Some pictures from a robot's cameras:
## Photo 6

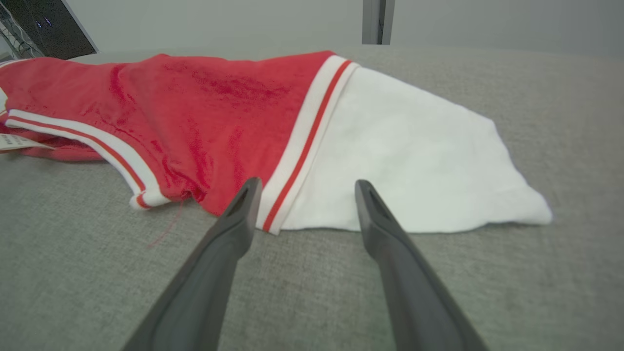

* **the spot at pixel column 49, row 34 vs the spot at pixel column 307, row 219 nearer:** The spot at pixel column 307, row 219
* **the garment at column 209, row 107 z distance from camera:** 147 mm
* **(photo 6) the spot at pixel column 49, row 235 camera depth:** 131 mm
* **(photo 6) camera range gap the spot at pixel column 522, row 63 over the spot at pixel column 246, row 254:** 105 mm
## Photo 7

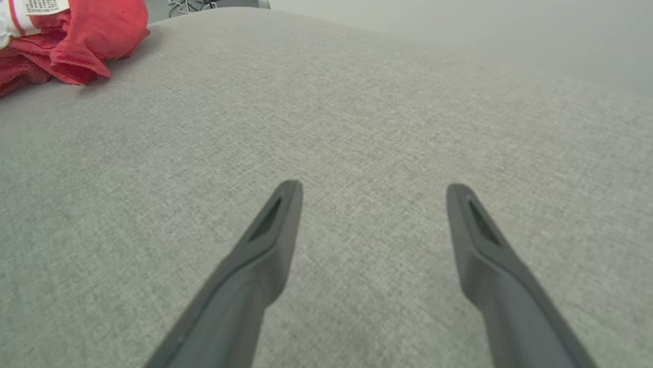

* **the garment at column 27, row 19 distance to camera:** 308 mm
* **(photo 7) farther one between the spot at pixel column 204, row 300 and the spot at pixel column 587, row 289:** The spot at pixel column 587, row 289
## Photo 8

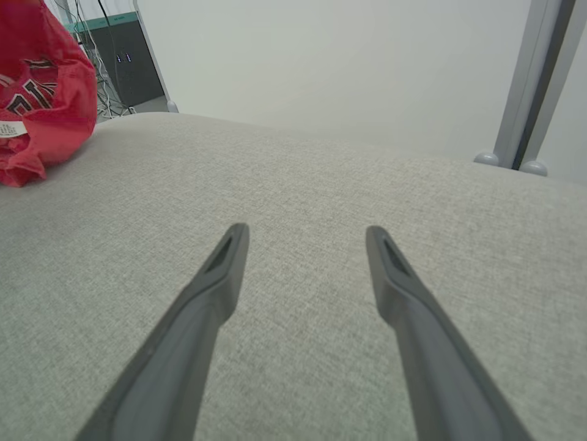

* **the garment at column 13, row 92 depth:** 325 mm
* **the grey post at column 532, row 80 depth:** 407 mm
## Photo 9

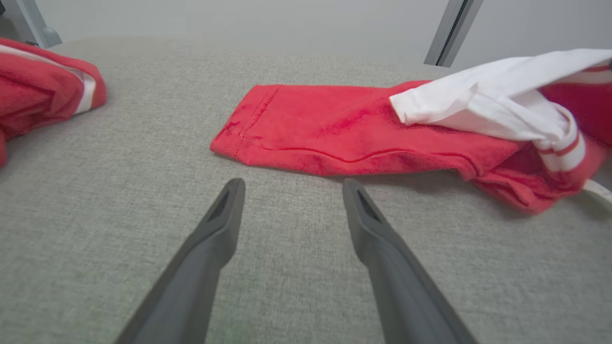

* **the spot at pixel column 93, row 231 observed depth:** 119 mm
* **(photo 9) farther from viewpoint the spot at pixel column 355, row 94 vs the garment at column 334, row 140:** The spot at pixel column 355, row 94
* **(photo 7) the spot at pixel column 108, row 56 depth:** 341 mm
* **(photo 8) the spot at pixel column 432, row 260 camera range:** 160 mm
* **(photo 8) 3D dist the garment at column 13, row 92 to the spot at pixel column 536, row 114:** 682 mm
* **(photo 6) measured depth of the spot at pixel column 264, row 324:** 91 mm
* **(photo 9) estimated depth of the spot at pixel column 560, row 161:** 131 mm
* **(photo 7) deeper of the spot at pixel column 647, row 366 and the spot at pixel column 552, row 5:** The spot at pixel column 552, row 5
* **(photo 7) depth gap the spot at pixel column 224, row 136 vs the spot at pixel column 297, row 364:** 111 mm
